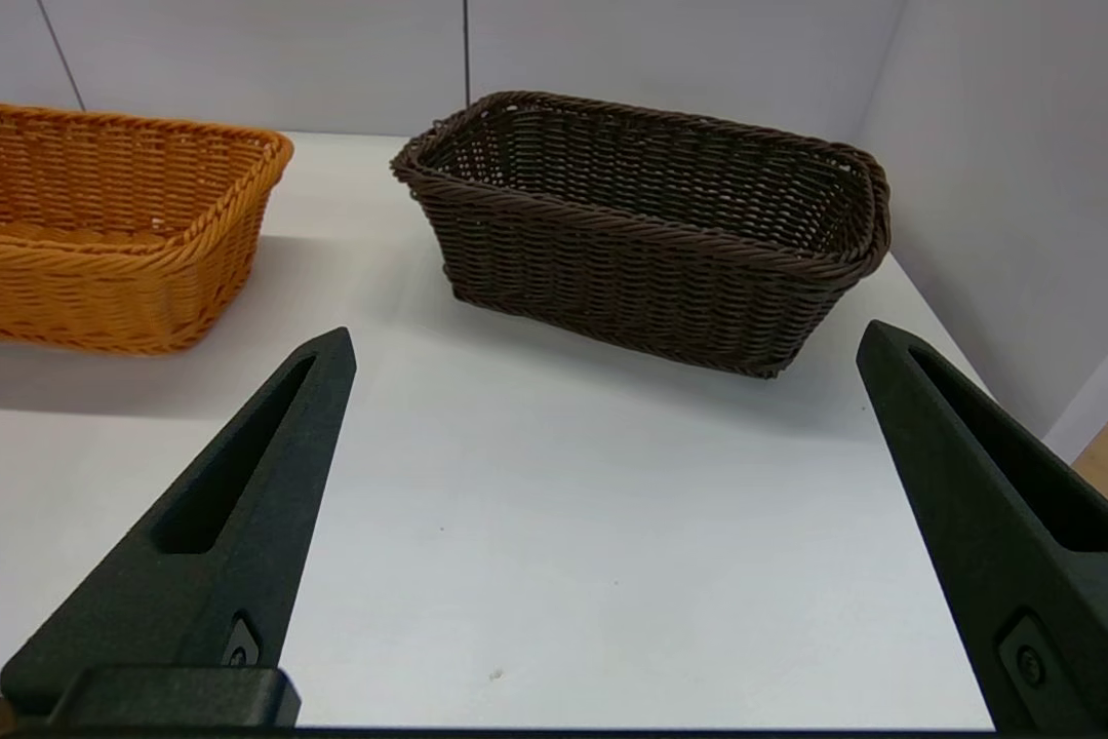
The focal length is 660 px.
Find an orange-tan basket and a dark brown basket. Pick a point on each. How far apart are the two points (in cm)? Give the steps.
Orange-tan basket: at (71, 286), depth ~ 36.6 cm
Dark brown basket: at (645, 258), depth ~ 36.3 cm
Gap across the image ~ 32.0 cm
Depth gap = 36.6 - 36.3 = 0.3 cm
Total distance = sqrt(gap across the image**2 + depth gap**2) = sqrt(32.0**2 + 0.3**2) = 32.0 cm
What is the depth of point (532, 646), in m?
0.270
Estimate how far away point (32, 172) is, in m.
0.501
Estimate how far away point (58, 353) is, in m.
0.407
